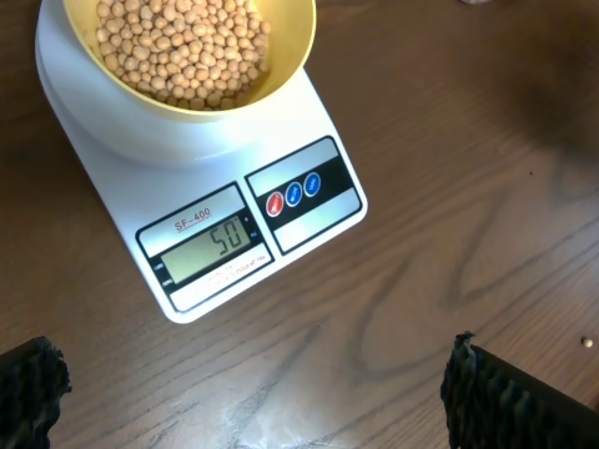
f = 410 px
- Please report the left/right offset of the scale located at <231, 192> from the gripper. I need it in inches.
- It's 0.6in left.
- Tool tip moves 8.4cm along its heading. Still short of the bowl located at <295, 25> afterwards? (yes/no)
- yes
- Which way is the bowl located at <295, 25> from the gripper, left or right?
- The bowl located at <295, 25>? right.
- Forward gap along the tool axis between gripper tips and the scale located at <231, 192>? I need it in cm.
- Roughly 15.8cm ahead of the tips.
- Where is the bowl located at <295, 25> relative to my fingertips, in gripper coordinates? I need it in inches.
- It's 0.8in right, 2.9in up and 6.7in forward.
